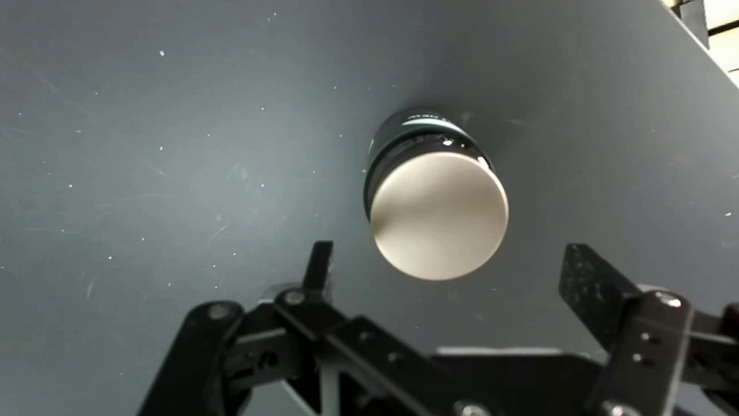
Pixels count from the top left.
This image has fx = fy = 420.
| distance camera to the spot at pixel <664, 295> | 0.117 m |
| the spot at pixel <45, 256> range from camera | 0.311 m |
| more remote of the spot at pixel <499, 191> and the spot at pixel <383, 44> | the spot at pixel <383, 44> |
| the spot at pixel <229, 254> camera depth | 0.308 m |
| viewer distance to the spot at pixel <209, 117> | 0.276 m |
| 3D distance between the spot at pixel <45, 256> and the spot at pixel <209, 117> | 0.168 m |
| camera-to-spot at pixel <329, 25> distance | 0.256 m |
